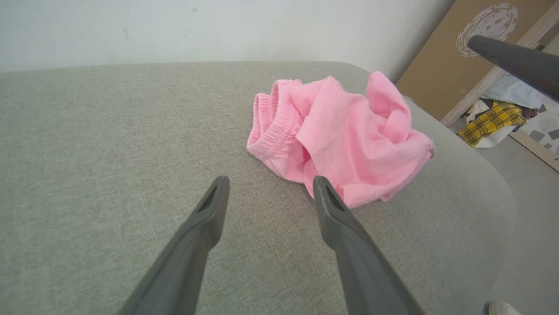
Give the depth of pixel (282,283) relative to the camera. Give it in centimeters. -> 15.1 cm.
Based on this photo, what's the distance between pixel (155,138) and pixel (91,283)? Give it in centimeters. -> 12.4 cm.
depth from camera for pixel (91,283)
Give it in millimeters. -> 119 mm.
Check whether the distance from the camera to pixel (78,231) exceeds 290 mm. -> Nope.
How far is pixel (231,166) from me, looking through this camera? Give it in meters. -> 0.201 m.
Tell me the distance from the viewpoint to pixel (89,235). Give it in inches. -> 5.2 in.
